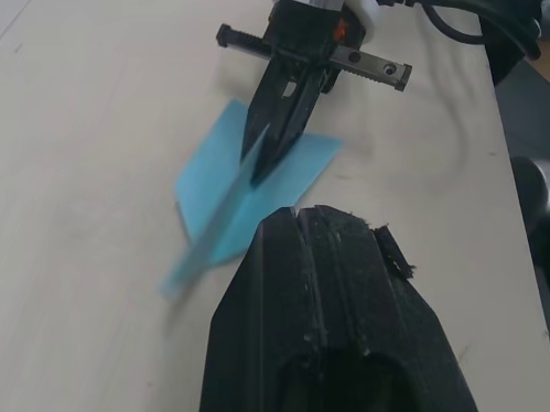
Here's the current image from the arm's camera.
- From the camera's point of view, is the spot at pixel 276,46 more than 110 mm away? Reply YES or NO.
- YES
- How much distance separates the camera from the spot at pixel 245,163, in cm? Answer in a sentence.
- The depth of the spot at pixel 245,163 is 22.7 cm.
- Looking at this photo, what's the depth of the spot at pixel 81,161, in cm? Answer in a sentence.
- Measured from the camera, the spot at pixel 81,161 is 25.8 cm away.
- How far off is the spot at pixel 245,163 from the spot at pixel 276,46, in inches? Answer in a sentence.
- In the real scene, the spot at pixel 276,46 and the spot at pixel 245,163 are separated by 2.5 in, point to point.
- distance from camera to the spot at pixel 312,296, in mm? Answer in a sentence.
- In this image, the depth of the spot at pixel 312,296 is roughly 65 mm.
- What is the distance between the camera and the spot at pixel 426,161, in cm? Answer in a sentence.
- Seen from the camera, the spot at pixel 426,161 lies at a depth of 24.7 cm.
